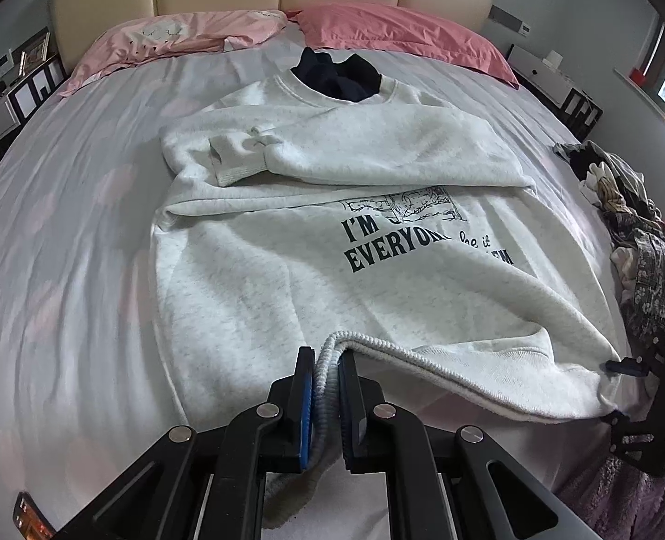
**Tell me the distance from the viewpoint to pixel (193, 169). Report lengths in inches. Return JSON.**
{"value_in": 9.8}

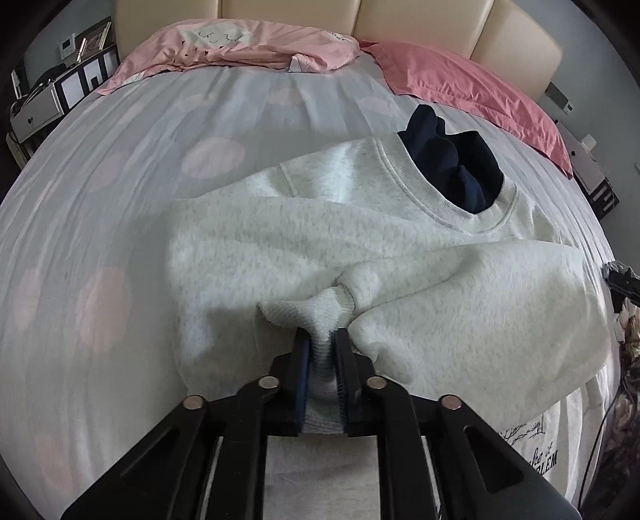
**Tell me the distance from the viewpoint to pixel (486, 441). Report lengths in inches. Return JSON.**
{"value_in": 1.8}

